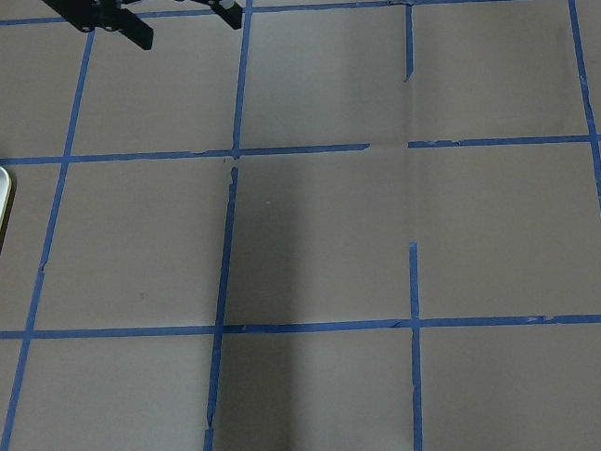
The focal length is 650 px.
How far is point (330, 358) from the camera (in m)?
0.773
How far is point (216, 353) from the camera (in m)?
0.784
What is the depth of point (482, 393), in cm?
74.9
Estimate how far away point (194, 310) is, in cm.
80.5
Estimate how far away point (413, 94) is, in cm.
91.6
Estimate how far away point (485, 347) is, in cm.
76.9
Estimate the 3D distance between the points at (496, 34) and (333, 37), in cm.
24.1
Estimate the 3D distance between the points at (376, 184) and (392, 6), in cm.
29.0
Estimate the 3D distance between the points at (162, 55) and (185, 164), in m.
0.189
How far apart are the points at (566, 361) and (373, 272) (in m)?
0.253
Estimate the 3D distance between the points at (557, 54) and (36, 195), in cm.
75.3
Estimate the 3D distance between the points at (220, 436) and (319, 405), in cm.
11.8
